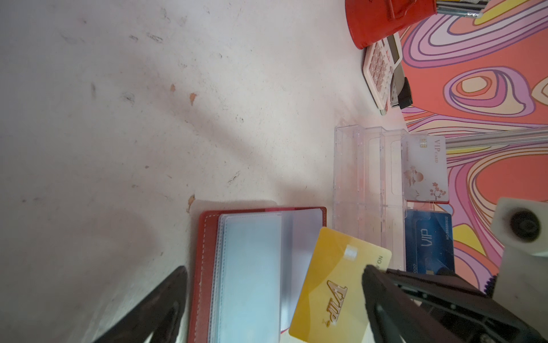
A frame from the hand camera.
I'd like the distance from the camera to the thin yellow-gold plastic card at [329, 285]. (Unit: m) Digits only.
0.156

Please verify whether the lens is less than 0.07 m from point [471, 317]. Return a boolean.
false

depth of point [417, 48]
(Unit: m) Digits only.
0.504

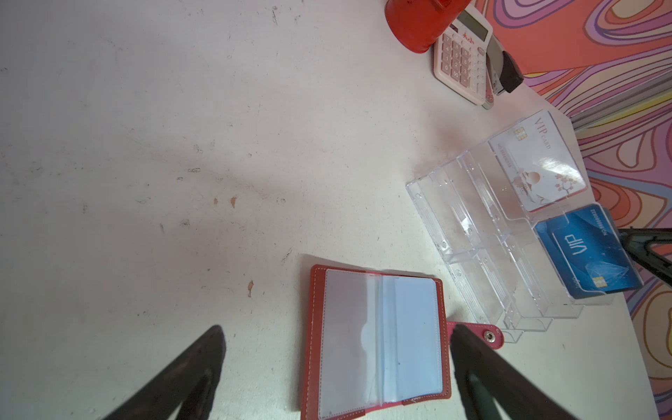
I'd like the distance from the camera to point [298, 142]. (Unit: m) Digits only.
0.226

Please verify whether the lens is less than 0.23 m from point [91, 398]. Return a boolean.
true

depth of the white card at [538, 163]
(Unit: m) Digits only.
0.248

